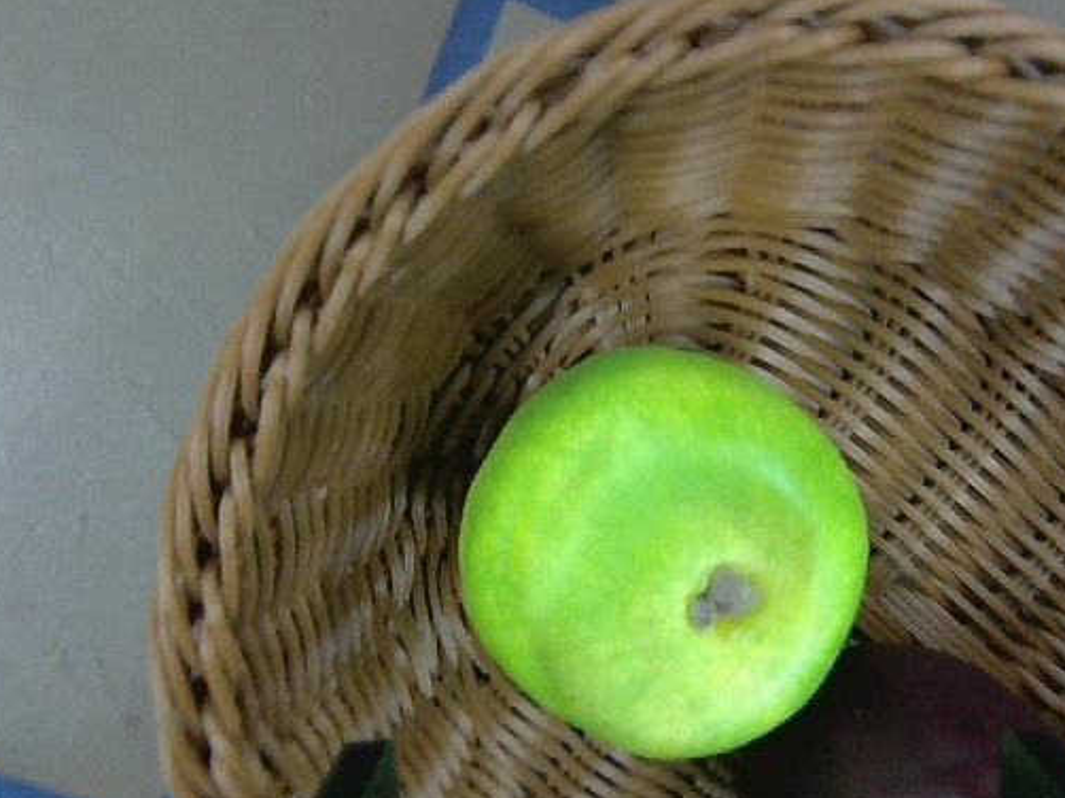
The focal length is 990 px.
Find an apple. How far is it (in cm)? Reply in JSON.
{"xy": [665, 540], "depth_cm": 18.0}
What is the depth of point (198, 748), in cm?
17.8
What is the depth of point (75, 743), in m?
0.25
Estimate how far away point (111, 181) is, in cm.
22.6
